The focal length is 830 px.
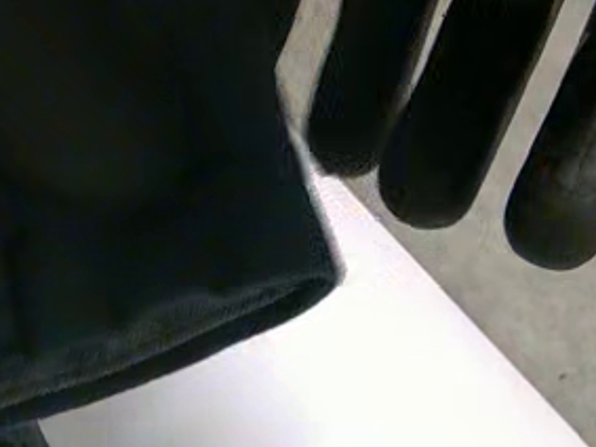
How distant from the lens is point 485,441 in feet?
1.391

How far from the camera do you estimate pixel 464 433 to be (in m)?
0.412

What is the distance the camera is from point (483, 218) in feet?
1.757

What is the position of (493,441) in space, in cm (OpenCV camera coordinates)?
(10.3, 11.5, 43.3)

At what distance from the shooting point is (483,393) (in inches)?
18.44

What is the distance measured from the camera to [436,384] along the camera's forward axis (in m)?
0.429

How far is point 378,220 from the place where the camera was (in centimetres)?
53.9

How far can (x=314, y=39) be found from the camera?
0.561 metres

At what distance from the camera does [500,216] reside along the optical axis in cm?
53.1

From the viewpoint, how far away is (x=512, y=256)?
0.533 meters
